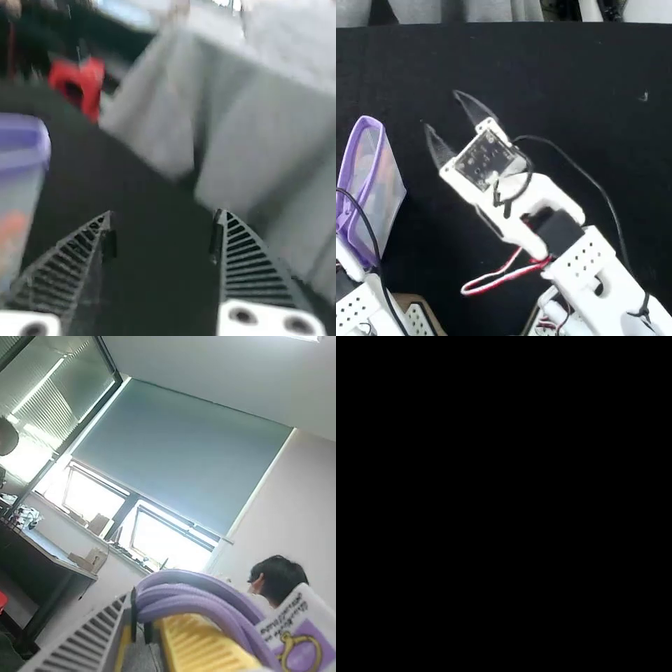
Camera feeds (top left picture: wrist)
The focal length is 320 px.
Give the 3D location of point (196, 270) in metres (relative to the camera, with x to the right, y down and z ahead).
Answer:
(0.035, 0.128, 0.405)

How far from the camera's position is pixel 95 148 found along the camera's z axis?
1.740 ft

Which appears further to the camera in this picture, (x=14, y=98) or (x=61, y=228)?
(x=14, y=98)

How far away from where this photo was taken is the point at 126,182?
0.490 meters

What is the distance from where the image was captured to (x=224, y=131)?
1.679 feet

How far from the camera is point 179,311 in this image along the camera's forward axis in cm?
35.2

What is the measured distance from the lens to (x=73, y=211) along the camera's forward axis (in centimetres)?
40.5

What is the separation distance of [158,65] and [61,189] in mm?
278

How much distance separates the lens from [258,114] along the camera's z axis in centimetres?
51.2

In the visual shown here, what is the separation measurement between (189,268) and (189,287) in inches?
1.05

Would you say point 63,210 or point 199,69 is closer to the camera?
point 63,210

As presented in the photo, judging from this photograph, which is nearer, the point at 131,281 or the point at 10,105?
the point at 131,281

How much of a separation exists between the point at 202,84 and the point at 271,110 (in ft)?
0.385

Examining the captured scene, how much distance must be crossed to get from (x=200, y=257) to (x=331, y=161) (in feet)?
0.818

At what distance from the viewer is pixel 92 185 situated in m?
0.456

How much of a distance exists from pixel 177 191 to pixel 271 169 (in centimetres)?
14.8

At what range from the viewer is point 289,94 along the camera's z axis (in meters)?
0.512

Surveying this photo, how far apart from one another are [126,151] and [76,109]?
0.477 ft

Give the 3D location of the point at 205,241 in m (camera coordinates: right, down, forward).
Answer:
(0.052, 0.102, 0.452)

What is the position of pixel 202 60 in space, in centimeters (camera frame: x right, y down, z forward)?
(5.9, -18.5, 55.1)

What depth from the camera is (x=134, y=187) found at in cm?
48.8
